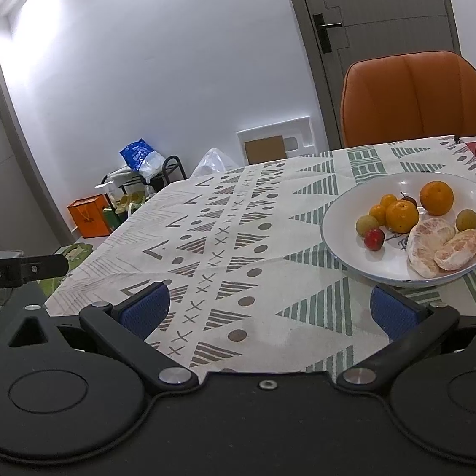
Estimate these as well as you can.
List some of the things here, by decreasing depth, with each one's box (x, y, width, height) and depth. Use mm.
1. orange box: [68, 195, 43, 43]; 2382 mm
2. white plastic bag: [138, 151, 27, 31]; 1980 mm
3. blue plastic package: [120, 139, 34, 32]; 1946 mm
4. white plastic bag: [191, 148, 48, 29]; 1828 mm
5. orange tangerine: [420, 181, 34, 35]; 332 mm
6. orange tangerine: [386, 200, 34, 34]; 327 mm
7. red cherry tomato: [364, 229, 21, 22]; 322 mm
8. peeled pomelo segment: [407, 218, 49, 60]; 297 mm

